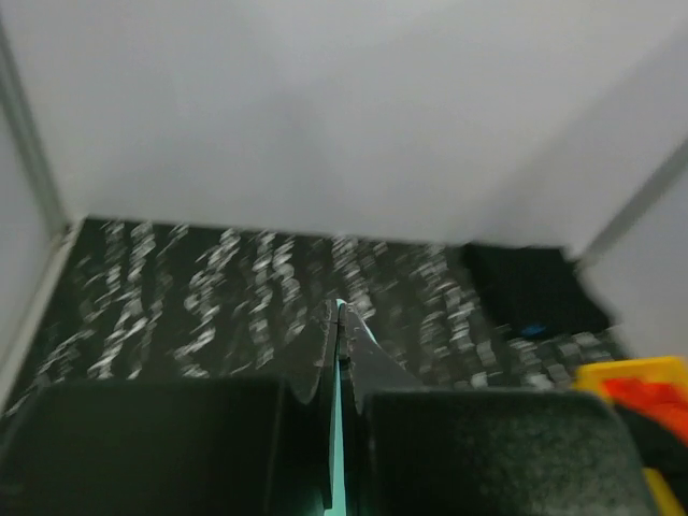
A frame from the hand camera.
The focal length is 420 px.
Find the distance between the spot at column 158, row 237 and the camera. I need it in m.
0.796

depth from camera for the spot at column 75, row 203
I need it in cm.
76.3

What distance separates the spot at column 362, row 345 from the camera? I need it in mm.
106

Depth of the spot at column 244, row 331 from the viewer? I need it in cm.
70.1

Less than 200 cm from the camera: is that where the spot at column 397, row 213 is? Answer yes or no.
yes

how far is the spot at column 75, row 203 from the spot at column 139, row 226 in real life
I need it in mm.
113

